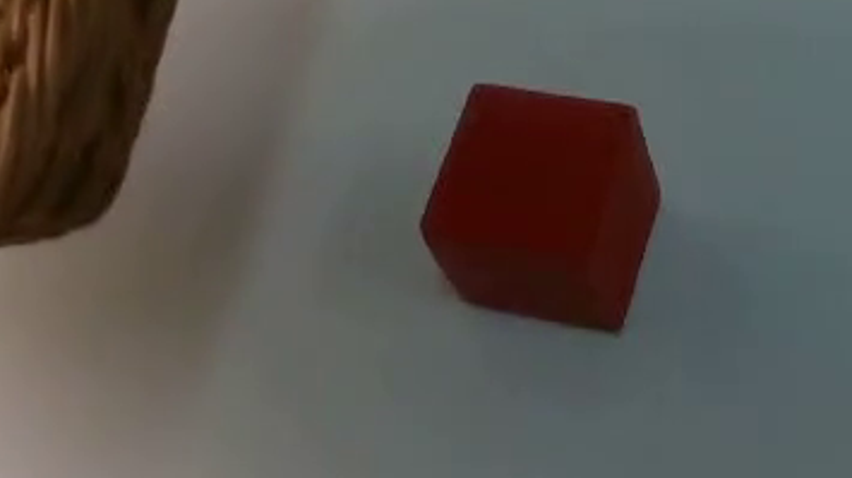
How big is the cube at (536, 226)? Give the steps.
Actual span ≈ 6.6 cm
Edges: (518, 315), (564, 97)
Apparent span = √((564 − 518)² + (315 − 97)²) = 223 px
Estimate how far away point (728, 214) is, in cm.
43.8
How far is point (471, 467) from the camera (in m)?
0.41
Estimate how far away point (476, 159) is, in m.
0.40
